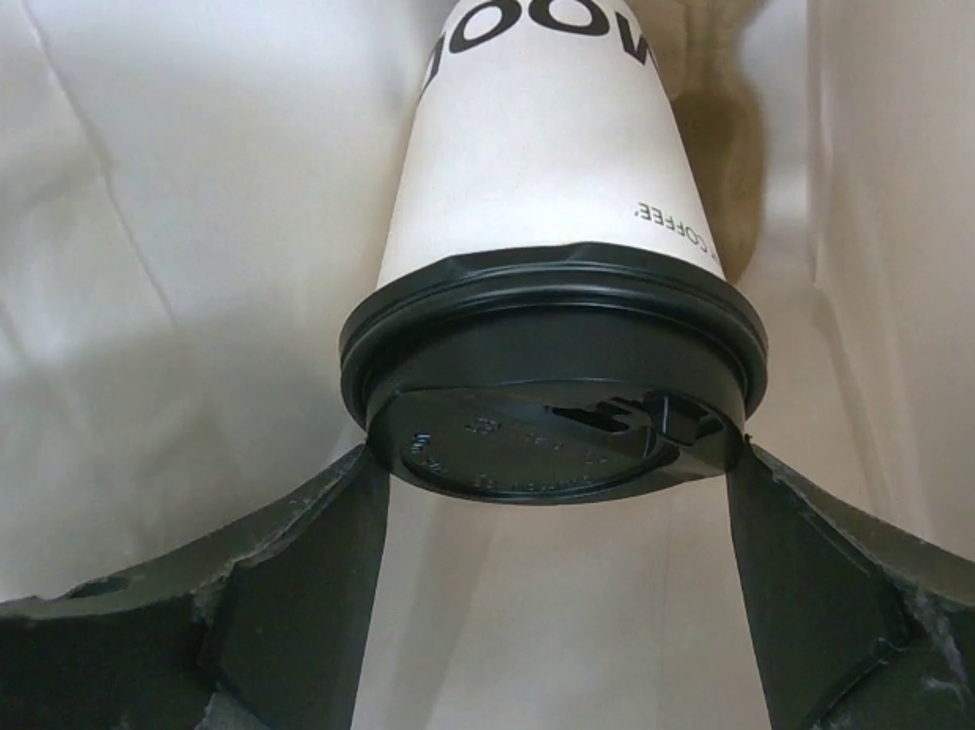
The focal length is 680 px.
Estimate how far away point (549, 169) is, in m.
0.133
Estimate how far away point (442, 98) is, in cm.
16.2
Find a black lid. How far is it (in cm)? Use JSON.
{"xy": [554, 366], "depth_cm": 11.0}
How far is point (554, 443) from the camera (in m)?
0.131
